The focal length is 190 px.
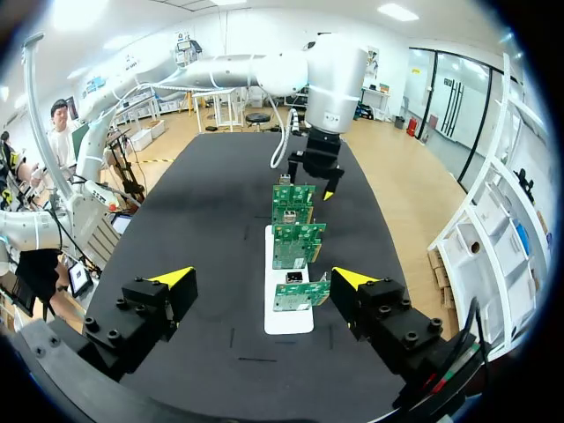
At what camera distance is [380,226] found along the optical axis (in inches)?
15.85

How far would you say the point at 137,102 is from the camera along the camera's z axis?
89.42 inches

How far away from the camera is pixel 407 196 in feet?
5.306

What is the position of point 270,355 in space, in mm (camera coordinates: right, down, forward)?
(1, 231, 218)

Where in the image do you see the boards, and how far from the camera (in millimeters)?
(296, 241), 253 millimeters

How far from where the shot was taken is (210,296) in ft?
0.948

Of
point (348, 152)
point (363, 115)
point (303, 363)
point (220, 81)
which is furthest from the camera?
point (363, 115)

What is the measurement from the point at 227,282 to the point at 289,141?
576 millimetres

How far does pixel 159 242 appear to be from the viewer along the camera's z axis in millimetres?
365

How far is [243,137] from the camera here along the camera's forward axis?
0.732 metres

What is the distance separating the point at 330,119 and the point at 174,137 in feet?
9.880

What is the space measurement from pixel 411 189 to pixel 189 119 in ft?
12.928

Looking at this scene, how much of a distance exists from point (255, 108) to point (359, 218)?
3572 millimetres

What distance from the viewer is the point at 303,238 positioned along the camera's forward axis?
0.247m

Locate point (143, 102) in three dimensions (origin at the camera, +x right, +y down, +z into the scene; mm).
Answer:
(-2312, -1876, 2403)

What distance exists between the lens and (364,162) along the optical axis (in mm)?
2060

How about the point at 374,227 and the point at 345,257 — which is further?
the point at 374,227

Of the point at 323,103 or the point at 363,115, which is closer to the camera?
the point at 323,103
